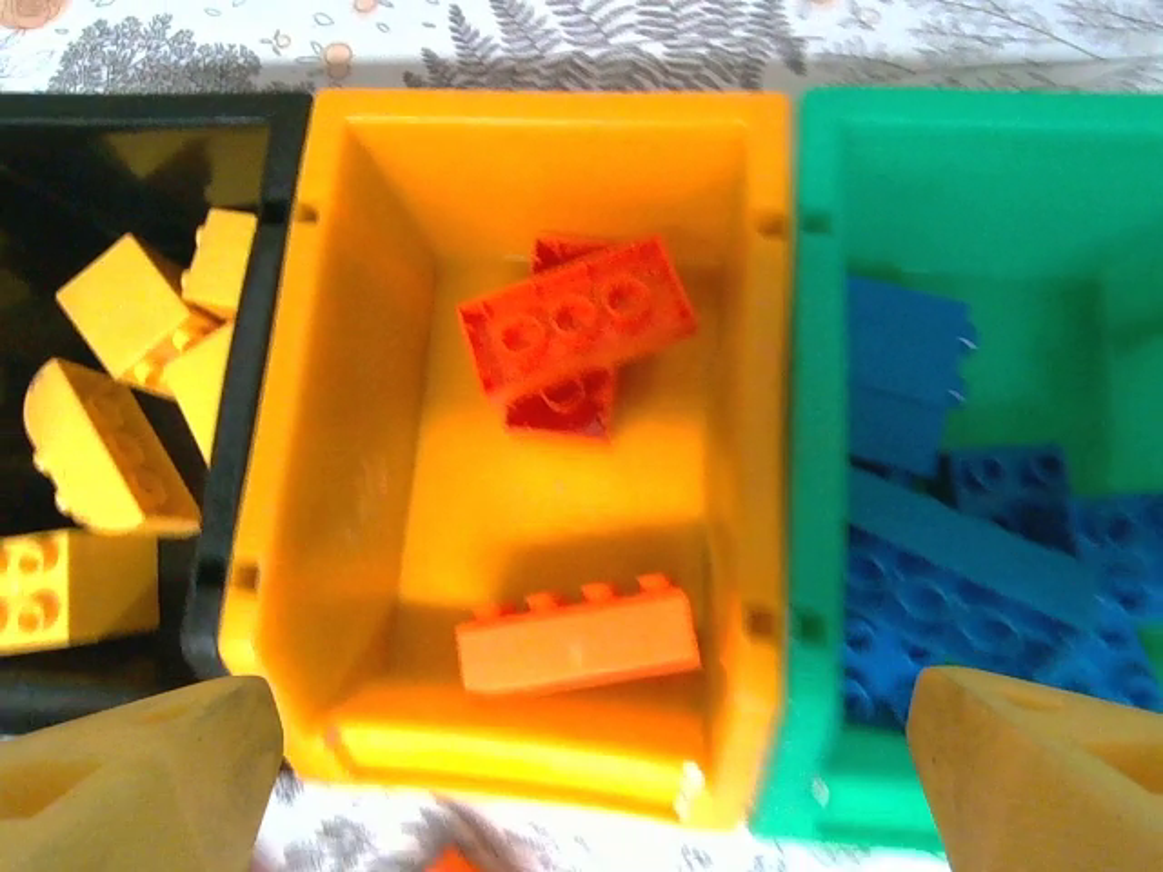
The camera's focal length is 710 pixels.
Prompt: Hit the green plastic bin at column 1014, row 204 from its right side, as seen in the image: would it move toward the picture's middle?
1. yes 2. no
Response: 1. yes

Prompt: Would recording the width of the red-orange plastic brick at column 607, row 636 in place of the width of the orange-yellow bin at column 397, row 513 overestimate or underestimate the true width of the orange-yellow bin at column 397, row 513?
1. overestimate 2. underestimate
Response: 2. underestimate

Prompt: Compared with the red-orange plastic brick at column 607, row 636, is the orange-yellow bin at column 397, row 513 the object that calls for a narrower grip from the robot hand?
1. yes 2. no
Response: 2. no

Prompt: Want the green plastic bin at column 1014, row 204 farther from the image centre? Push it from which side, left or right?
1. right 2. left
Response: 2. left

